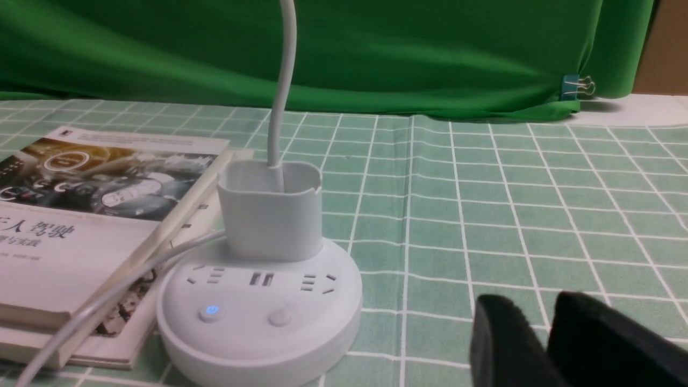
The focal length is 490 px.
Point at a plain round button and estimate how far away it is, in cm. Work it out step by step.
Pixel: (211, 313)
Edge pixels: (199, 313), (225, 313)
Span in the image = 225 − 199 = 26 px
Physical span ≈ 1.6 cm
Depth = focal length × physical span ÷ span in the image = 490 × 1.6 ÷ 26 = 30.2 cm
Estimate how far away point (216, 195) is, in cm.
45.4
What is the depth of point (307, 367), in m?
0.290
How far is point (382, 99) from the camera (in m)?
0.669
